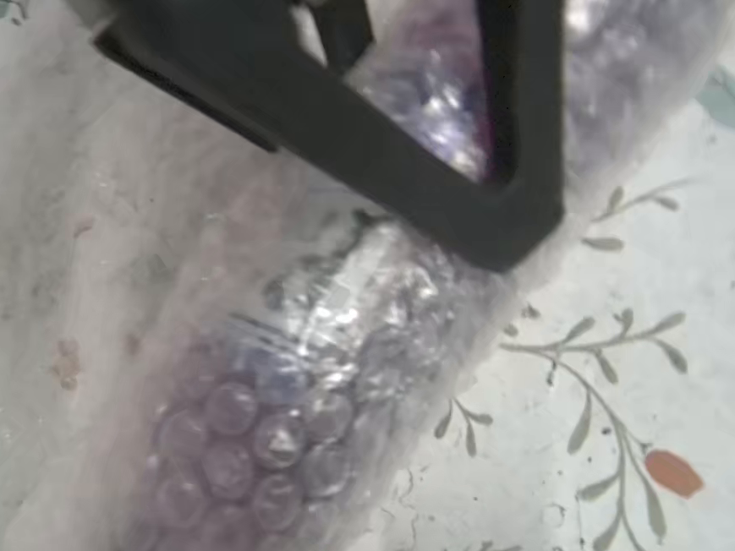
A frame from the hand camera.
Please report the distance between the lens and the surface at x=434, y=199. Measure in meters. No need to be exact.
Looks like 0.09 m.
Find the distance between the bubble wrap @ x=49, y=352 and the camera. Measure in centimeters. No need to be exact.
The camera is 18 cm from the bubble wrap @ x=49, y=352.
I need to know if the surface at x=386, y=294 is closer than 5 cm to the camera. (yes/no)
no
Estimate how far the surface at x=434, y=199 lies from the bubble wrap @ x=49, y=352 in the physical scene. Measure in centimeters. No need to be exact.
I get 15 cm.
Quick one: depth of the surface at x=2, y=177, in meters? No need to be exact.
0.20 m, roughly.
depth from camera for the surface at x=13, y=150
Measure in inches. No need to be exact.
Depth: 8 in.
